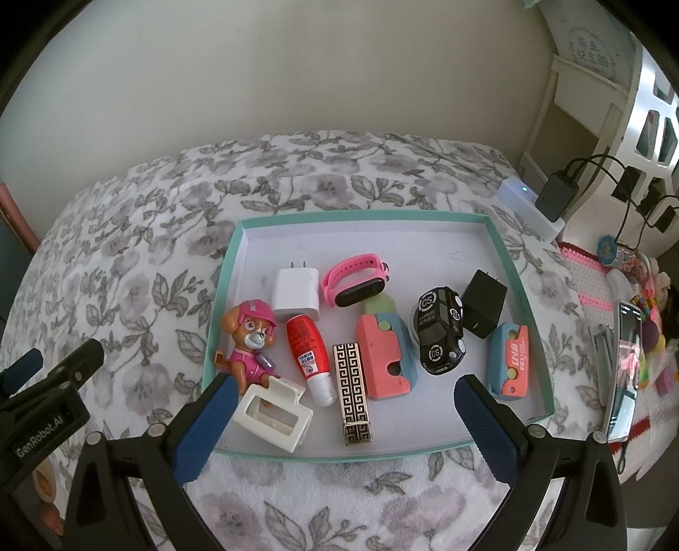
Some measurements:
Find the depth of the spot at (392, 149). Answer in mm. Around 394 millimeters.
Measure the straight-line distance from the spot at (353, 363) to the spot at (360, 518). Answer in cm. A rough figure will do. It comes to 13 centimeters.
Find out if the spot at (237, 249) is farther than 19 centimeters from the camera yes
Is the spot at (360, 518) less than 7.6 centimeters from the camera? no
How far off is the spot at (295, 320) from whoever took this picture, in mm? Maybe 213 millimeters.
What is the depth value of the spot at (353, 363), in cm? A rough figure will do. 20 centimeters, roughly.
